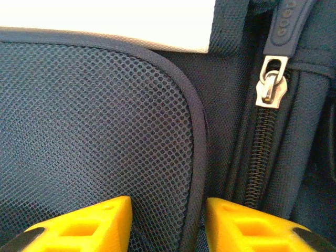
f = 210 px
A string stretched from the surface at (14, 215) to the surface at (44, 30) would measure 3.9 in.
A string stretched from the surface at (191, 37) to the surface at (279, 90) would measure 1.6 in.
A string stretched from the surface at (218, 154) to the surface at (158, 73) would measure 1.8 in.
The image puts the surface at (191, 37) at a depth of 3.4 in.
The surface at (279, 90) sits 3.2 in from the camera.
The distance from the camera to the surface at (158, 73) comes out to 3.5 in.
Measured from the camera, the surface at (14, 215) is 4.5 in away.
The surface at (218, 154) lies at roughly 3.7 in from the camera.
